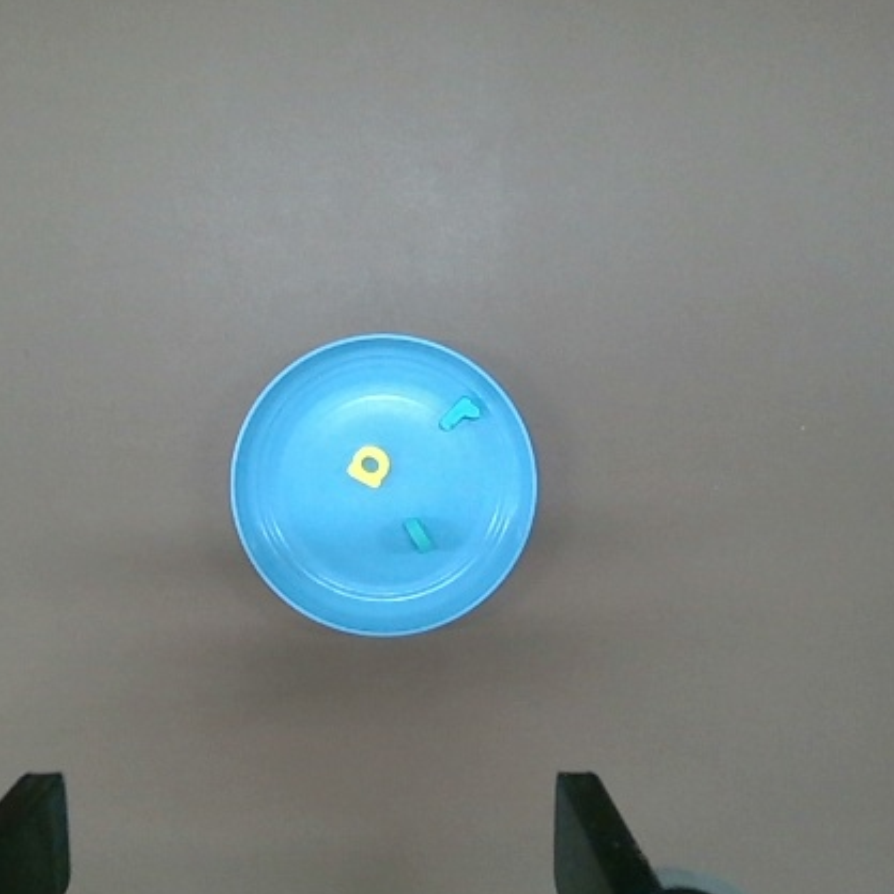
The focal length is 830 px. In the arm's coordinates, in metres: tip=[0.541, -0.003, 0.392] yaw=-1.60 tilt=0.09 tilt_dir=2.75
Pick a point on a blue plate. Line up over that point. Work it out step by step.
Blue plate: pixel (386, 458)
Going straight down, the gripper lands at: (370, 468)
Gap right in the picture ≈ 0.010 m
Gap up in the picture ≈ 0.006 m
Picture right, in the arm's axes = (cos(yaw), sin(yaw)) = (cos(-1.60), sin(-1.60)) = (-0.029, -1.000)
Picture up, in the arm's axes = (-sin(yaw), cos(yaw)) = (1.000, -0.029)
Move = gap right · picture right + gap up · picture up = 0.010 · (-0.029, -1.000) + 0.006 · (1.000, -0.029) = (0.006, -0.010) m
Goal = tip + move = (0.541, -0.003) + (0.006, -0.010) = (0.547, -0.013) m
Length of the move = √(0.006² + (-0.010)²) = 0.012 m
Lined up already (within 0.02 m)? 0.012 < 0.02, so yes
